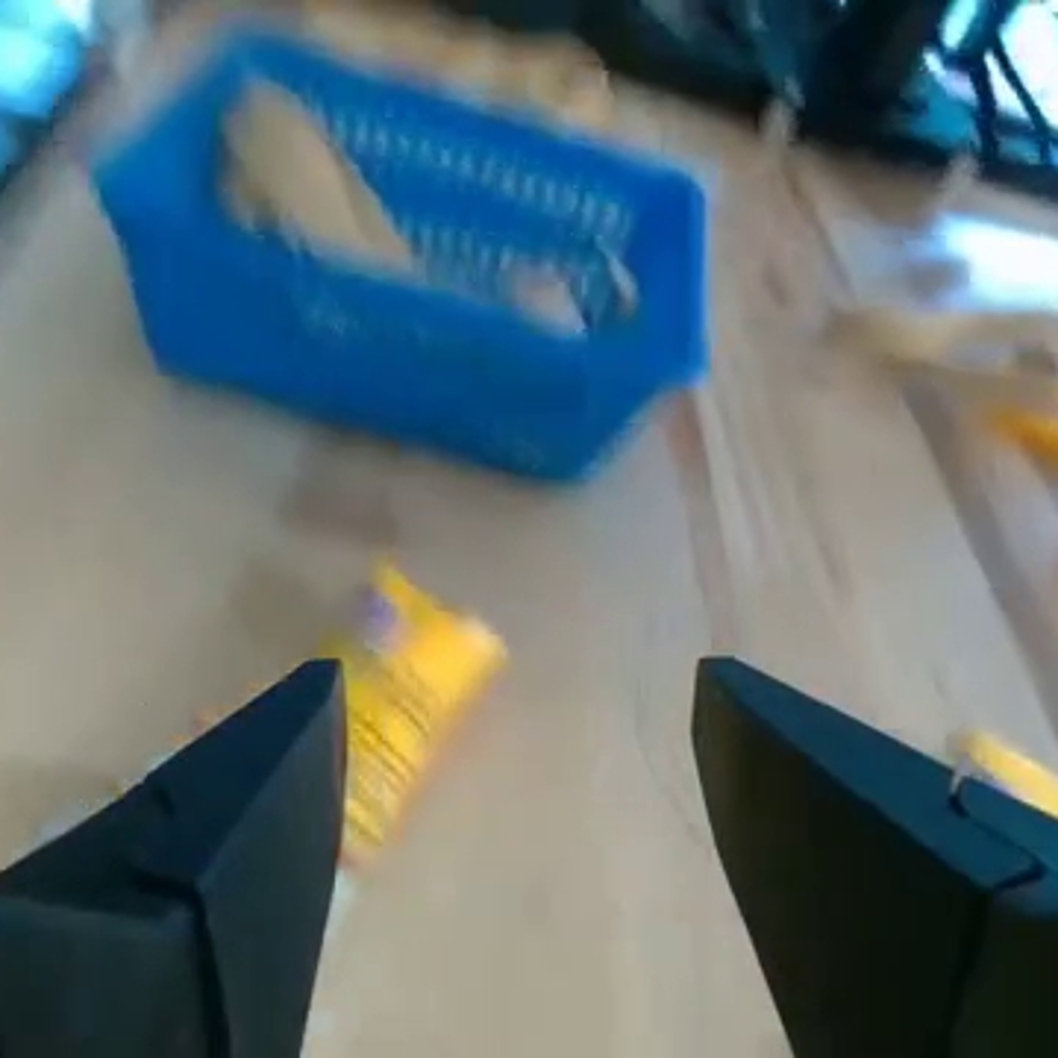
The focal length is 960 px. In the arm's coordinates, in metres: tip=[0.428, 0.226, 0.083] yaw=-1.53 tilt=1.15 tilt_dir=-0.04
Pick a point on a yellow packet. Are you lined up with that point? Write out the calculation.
Yellow packet: pixel (418, 656)
Going straight down, the gripper lands at: (418, 981)
Gap right in the image ≈ -0.005 m
Gap up in the image ≈ 0.054 m
Image right, in the arm's axes = (cos(yaw), sin(yaw)) = (cos(-1.53), sin(-1.53)) = (0.041, -0.999)
Image up, in the arm's axes = (-sin(yaw), cos(yaw)) = (0.999, 0.041)
Move = gap right × image right + gap up × image up = -0.005 × (0.041, -0.999) + 0.054 × (0.999, 0.041) = (0.054, 0.007) m
Target = tip + move = (0.428, 0.226) + (0.054, 0.007) = (0.482, 0.233) m
Length of the move = √(0.054² + 0.007²) = 0.054 m
Lined up (within 0.02 m)? 0.054 ≥ 0.02, so no
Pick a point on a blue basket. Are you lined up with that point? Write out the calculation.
Blue basket: pixel (412, 362)
Going straight down, the gripper lands at: (418, 981)
Gap right in the image ≈ -0.010 m
Gap up in the image ≈ 0.136 m
Image right, in the arm's axes = (cos(yaw), sin(yaw)) = (cos(-1.53), sin(-1.53)) = (0.041, -0.999)
Image up, in the arm's axes = (-sin(yaw), cos(yaw)) = (0.999, 0.041)
Move = gap right × image right + gap up × image up = -0.010 × (0.041, -0.999) + 0.136 × (0.999, 0.041) = (0.135, 0.016) m
Target = tip + move = (0.428, 0.226) + (0.135, 0.016) = (0.563, 0.242) m
Length of the move = √(0.135² + 0.016²) = 0.136 m
Lined up (within 0.02 m)? 0.136 ≥ 0.02, so no
